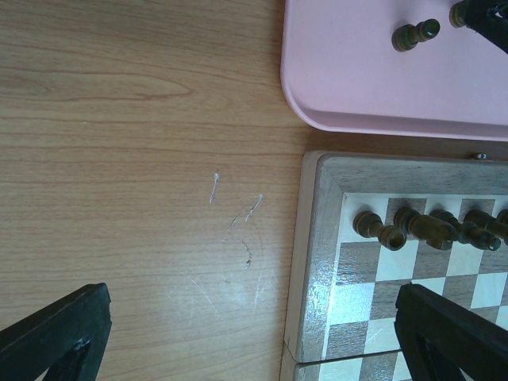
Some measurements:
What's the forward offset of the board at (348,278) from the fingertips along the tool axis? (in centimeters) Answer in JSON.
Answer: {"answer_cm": 9.1}
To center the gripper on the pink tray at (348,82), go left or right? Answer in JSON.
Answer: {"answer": "right"}
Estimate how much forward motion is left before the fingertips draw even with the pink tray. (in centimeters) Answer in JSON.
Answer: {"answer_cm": 13.9}
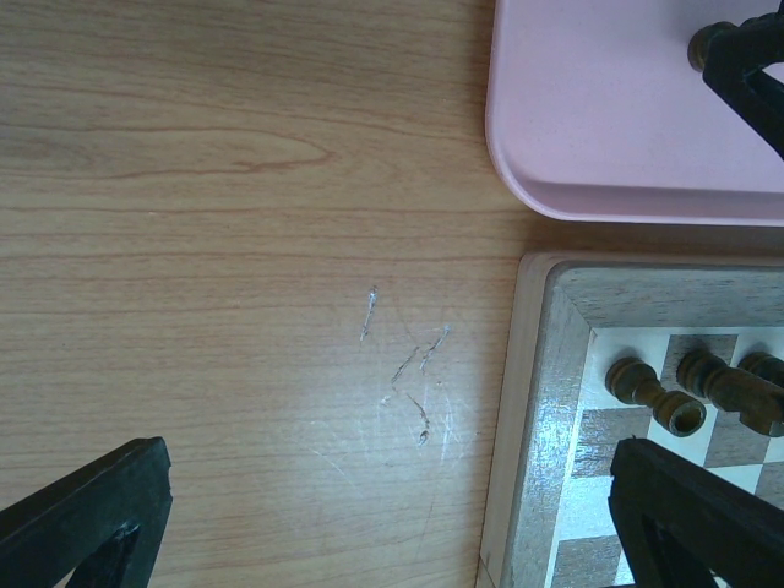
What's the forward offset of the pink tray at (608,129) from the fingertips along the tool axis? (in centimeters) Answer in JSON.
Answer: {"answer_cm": 11.2}
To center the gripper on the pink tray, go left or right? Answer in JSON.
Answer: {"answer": "right"}
